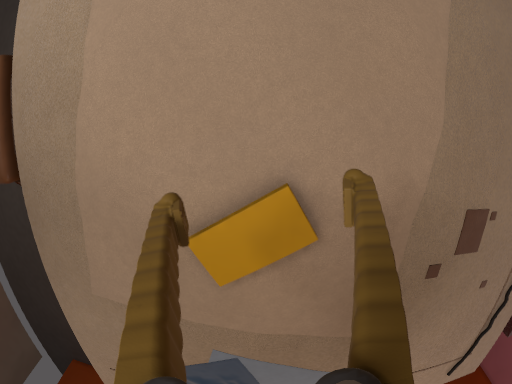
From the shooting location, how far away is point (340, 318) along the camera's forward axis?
0.56 meters

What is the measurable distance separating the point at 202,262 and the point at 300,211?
21.2cm

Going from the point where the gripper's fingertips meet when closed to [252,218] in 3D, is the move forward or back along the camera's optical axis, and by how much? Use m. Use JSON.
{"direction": "forward", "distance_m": 0.227}

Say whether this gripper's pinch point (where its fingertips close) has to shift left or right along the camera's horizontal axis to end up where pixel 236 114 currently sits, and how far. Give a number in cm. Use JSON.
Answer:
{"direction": "left", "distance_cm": 3.9}

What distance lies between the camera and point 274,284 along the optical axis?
528 millimetres

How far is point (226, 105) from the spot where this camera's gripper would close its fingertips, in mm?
252

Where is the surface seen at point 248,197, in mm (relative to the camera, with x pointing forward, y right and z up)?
(472, -13, -10)

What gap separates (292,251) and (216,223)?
150 mm

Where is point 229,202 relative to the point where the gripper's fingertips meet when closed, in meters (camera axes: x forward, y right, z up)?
(0.242, -0.055, -0.011)

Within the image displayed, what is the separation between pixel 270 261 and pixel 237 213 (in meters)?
0.11

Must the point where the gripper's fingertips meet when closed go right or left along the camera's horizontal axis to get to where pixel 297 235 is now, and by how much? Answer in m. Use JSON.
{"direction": "right", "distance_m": 0.069}

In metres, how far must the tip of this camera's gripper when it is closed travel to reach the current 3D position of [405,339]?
0.18

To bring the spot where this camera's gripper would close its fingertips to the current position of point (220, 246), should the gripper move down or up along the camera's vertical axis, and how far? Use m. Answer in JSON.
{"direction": "down", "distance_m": 0.093}

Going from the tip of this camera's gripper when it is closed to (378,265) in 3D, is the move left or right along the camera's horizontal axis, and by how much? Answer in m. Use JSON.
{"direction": "right", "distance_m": 0.044}

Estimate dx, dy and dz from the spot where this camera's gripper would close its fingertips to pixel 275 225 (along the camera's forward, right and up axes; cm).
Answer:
(22.9, 2.8, -5.1)

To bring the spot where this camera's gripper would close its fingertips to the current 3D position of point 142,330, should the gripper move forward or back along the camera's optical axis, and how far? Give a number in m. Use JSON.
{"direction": "back", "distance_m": 0.155}

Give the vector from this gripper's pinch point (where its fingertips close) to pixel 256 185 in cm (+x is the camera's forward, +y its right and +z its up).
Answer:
(23.2, -0.6, 2.0)

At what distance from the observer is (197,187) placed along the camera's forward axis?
0.47m

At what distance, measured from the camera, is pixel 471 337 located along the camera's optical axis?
1.997ft

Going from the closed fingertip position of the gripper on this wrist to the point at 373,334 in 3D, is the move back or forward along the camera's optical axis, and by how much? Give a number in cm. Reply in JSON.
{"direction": "back", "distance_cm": 16.9}
